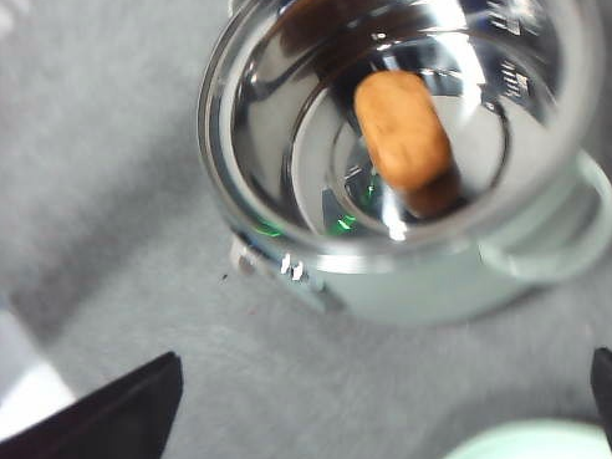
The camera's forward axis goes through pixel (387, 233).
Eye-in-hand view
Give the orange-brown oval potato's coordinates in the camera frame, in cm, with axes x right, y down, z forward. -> (1.3, -5.3, 34.4)
